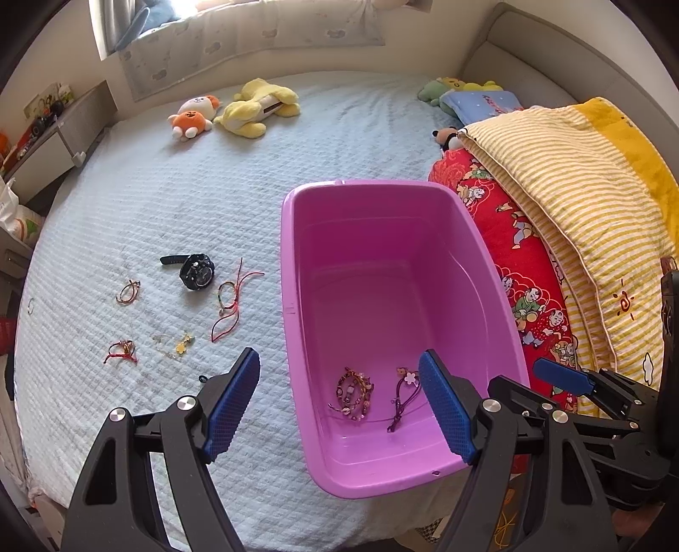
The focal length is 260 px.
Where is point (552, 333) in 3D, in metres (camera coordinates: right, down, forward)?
(0.267, 0.062, 0.242)

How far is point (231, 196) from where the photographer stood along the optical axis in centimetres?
52.7

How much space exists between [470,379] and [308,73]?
4.004 feet

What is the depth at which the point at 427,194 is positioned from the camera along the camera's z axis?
13.54 inches

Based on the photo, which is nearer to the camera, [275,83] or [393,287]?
[393,287]

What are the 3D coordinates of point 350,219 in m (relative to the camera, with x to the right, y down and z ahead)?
(0.015, -0.095, 0.371)

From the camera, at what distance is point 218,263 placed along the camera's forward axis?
0.455 meters

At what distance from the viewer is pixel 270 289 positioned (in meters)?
0.443

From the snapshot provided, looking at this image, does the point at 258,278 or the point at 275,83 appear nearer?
the point at 258,278

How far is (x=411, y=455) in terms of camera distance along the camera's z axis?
0.768 ft

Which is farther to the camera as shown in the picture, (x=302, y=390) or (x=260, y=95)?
(x=260, y=95)

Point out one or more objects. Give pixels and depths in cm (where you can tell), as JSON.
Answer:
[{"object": "red cord bracelet", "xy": [232, 297]}, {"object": "low shelf", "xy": [50, 140]}, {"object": "purple plastic bin", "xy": [382, 264], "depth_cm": 48.1}, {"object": "beaded bracelet", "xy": [352, 392]}, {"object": "purple cord bracelet", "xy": [403, 392]}, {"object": "black watch", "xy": [195, 270], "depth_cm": 39.8}]

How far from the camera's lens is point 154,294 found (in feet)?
1.354

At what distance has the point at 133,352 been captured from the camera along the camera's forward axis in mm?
358

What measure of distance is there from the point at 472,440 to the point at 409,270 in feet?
1.421

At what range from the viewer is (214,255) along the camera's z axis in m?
0.461

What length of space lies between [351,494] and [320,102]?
988mm

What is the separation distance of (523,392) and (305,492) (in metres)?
0.356
